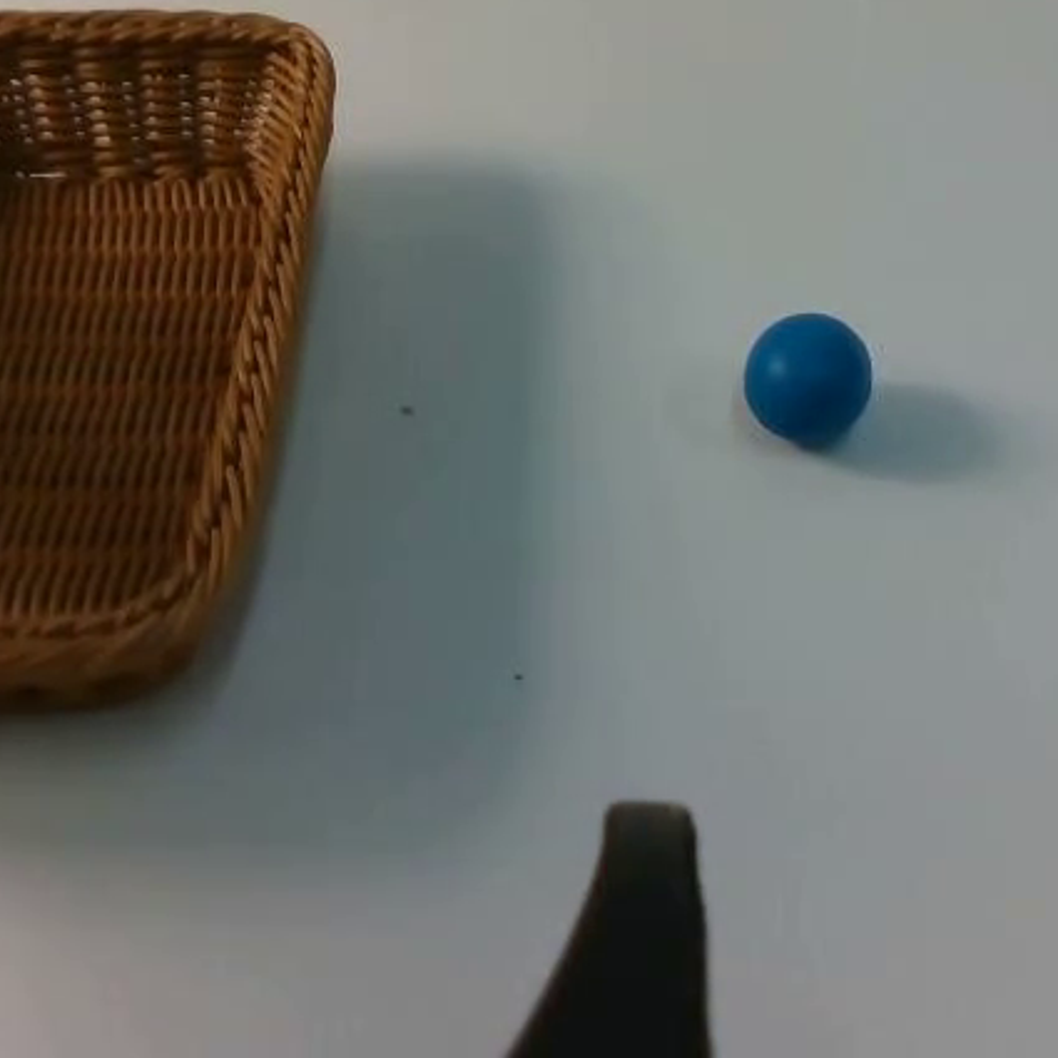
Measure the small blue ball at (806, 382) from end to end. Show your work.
Physical size ≈ 4.4 cm
Edge pixels: (779, 437), (838, 319)
Size in pixels = sqrt((838 - 779)^2 + (437 - 319)^2) = 132 px
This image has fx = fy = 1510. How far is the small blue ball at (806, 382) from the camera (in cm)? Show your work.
Depth = focal length * physical size / size in pixels = 1510 * 4.4 / 132 = 50.3 cm
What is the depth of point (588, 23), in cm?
69.6
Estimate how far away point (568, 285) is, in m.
0.581
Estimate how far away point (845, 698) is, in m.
0.457
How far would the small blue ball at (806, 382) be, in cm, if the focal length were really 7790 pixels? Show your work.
Depth = focal length * physical size / size in pixels = 7790 * 4.4 / 132 = 259.7 cm
